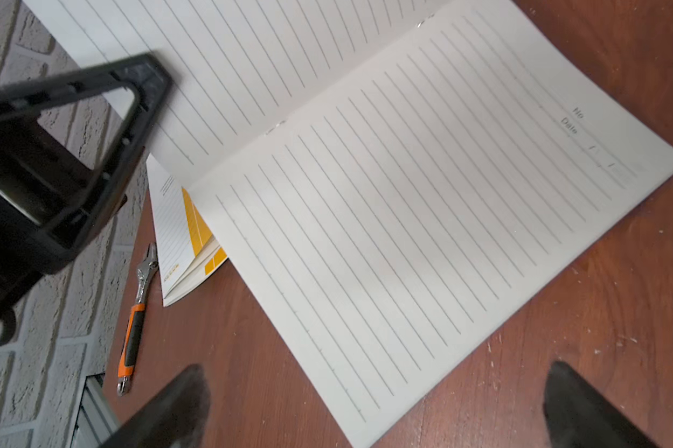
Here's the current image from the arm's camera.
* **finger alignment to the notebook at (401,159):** Right 1.0 cm, up 0.6 cm
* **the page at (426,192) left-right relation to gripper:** Right
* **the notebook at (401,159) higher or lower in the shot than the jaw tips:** Higher
